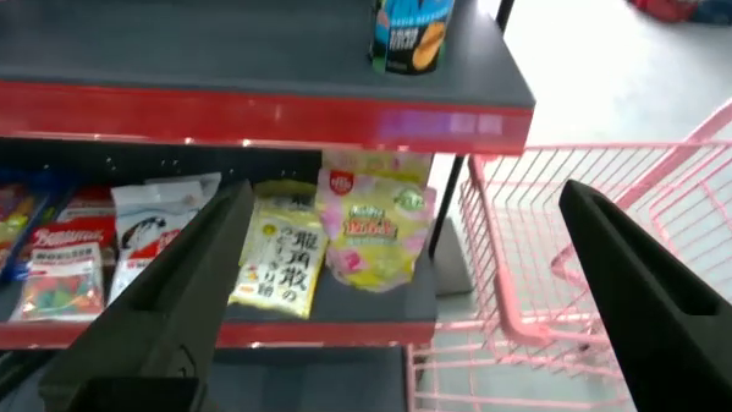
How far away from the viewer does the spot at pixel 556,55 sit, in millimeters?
2382 mm or so.
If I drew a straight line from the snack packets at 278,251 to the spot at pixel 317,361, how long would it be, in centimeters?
It's about 42.8 cm.
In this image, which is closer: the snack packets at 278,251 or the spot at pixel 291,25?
I'd say the spot at pixel 291,25.
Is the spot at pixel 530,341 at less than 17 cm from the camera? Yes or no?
no
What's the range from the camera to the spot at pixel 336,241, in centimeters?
The spot at pixel 336,241 sits about 61.5 cm away.
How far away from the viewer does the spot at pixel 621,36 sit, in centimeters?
261.2 cm, roughly.
